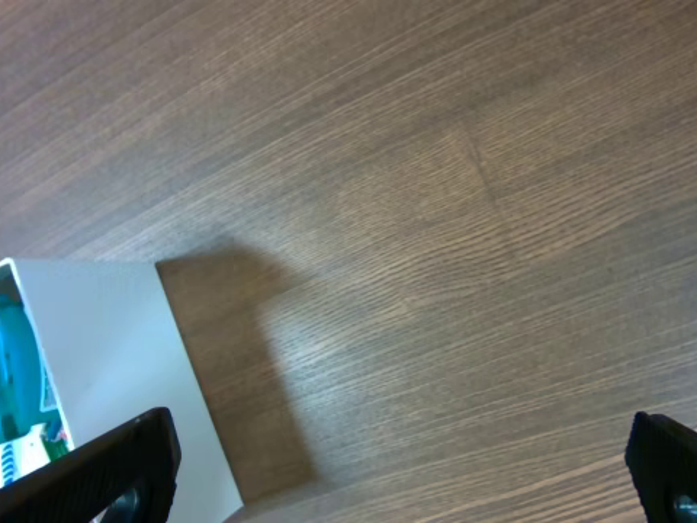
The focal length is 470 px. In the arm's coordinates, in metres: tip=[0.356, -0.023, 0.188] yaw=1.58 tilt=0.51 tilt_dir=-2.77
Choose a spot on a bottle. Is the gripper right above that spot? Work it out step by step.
Bottle: pixel (2, 382)
Spot straight below the gripper: (482, 332)
Error right in the picture ≈ -0.227 m
Error up in the picture ≈ -0.020 m
Picture right, in the arm's axes = (cos(yaw), sin(yaw)) = (cos(1.58), sin(1.58)) = (-0.009, 1.000)
Picture up, in the arm's axes = (-sin(yaw), cos(yaw)) = (-1.000, -0.009)
Move = error right × picture right + error up × picture up = -0.227 × (-0.009, 1.000) + (-0.020) × (-1.000, -0.009) = (0.022, -0.227) m
New position = tip + move = (0.356, -0.023) + (0.022, -0.227) = (0.378, -0.250) m
Distance to move = √(0.022² + (-0.227)²) = 0.228 m
Lined up (within 0.02 m)? 0.228 ≥ 0.02, so no
